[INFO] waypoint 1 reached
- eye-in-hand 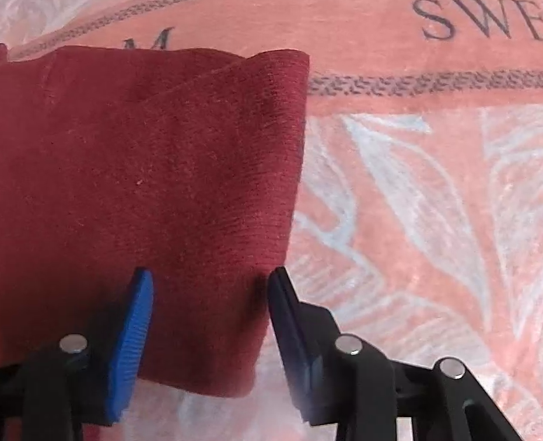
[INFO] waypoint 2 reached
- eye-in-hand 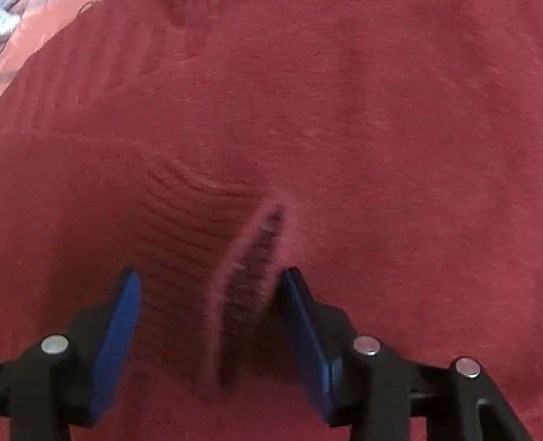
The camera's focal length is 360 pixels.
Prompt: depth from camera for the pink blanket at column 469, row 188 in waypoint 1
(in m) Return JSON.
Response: {"result_m": 0.16}

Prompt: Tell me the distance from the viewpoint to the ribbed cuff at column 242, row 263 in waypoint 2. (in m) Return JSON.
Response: {"result_m": 0.12}

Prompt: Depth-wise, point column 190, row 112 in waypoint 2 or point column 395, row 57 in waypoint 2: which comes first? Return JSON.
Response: {"result": "point column 395, row 57 in waypoint 2"}

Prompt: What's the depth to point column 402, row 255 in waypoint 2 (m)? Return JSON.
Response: {"result_m": 0.11}

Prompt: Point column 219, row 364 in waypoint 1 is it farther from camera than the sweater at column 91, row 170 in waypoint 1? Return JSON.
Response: {"result": false}

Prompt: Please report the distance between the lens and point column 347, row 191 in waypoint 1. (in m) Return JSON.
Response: {"result_m": 0.17}

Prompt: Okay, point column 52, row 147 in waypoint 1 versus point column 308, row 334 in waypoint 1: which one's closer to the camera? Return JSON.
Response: {"result": "point column 308, row 334 in waypoint 1"}

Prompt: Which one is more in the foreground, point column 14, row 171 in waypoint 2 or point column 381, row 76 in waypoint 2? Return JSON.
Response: {"result": "point column 381, row 76 in waypoint 2"}

